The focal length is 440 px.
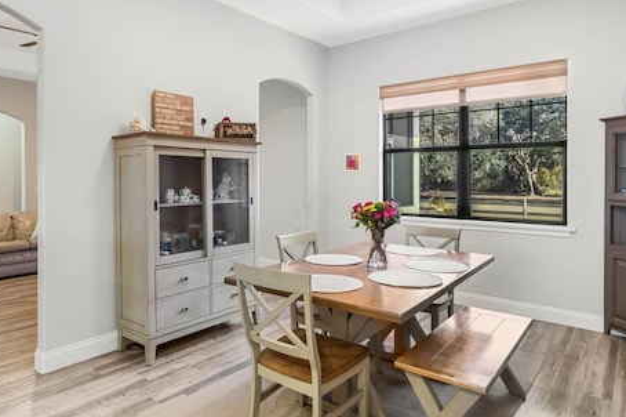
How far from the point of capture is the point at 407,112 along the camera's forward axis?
16.2 ft

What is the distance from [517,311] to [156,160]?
3.49 m

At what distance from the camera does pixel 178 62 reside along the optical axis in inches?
138

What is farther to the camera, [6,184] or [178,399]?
[6,184]

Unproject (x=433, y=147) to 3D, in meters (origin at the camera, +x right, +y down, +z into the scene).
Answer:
(1.28, -0.67, 4.83)

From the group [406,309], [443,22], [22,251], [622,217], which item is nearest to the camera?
[406,309]

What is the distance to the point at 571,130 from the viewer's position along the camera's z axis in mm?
3982

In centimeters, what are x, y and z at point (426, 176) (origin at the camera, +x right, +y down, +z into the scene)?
(122, -36, 492)

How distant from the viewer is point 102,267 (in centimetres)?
309

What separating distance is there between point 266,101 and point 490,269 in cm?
349

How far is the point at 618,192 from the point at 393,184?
81.3 inches

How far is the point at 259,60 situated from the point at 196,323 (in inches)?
103

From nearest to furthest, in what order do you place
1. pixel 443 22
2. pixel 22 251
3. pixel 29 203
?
pixel 443 22 < pixel 22 251 < pixel 29 203

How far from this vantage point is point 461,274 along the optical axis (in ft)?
8.94

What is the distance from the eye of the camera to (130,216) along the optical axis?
3.05 metres

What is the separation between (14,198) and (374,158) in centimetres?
605

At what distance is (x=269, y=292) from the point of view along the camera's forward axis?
2.15 meters

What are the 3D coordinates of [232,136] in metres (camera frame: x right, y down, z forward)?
(-0.71, -0.64, 3.74)

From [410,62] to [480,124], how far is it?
98 centimetres

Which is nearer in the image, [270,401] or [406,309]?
[406,309]

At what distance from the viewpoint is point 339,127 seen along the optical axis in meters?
5.27

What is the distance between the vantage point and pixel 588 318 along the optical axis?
400 cm
